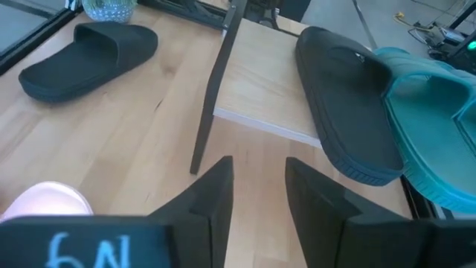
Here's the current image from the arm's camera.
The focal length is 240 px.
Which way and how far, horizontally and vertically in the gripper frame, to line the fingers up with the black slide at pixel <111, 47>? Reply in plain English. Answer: Move the gripper 9.3 inches left and 1.9 inches up.
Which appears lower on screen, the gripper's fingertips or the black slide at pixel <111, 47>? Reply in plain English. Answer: The gripper's fingertips are lower in the picture.
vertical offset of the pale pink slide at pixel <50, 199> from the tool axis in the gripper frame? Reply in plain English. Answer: Shift 4.1 inches down.
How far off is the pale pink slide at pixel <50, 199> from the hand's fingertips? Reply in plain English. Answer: 10.6 inches, roughly.
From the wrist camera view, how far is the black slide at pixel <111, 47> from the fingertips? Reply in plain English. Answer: 16.9 inches away.
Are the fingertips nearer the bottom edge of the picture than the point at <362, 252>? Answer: No.
